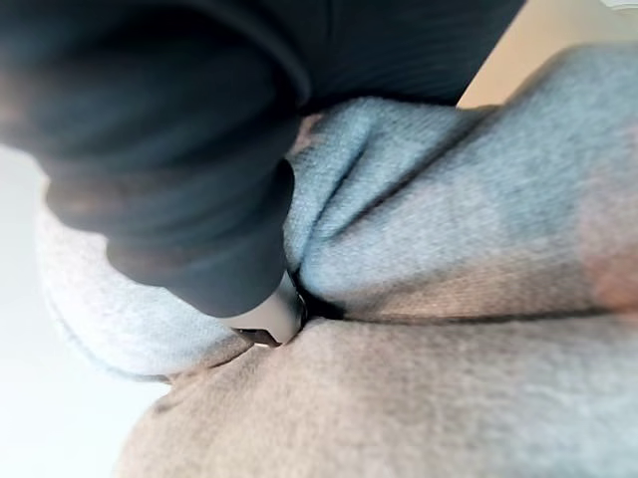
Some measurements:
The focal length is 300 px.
[request] Tell which is farther away: pixel (304, 111) or pixel (222, 124).
[reply] Out of pixel (304, 111) and pixel (222, 124), the one further from the camera is pixel (304, 111).
[request] Pixel (427, 399) is how far from pixel (507, 244)?
[reply] Pixel (507, 244) and pixel (427, 399) sit about 4.1 cm from each other.
[request] How far is pixel (507, 244) from me, looking through this camera?
[reply] The estimated depth of pixel (507, 244) from the camera is 7.1 cm.
[request] How far does pixel (615, 164) lie from the point of view of this shot?
[reply] Along the camera's viewing axis, pixel (615, 164) is 6.0 cm out.
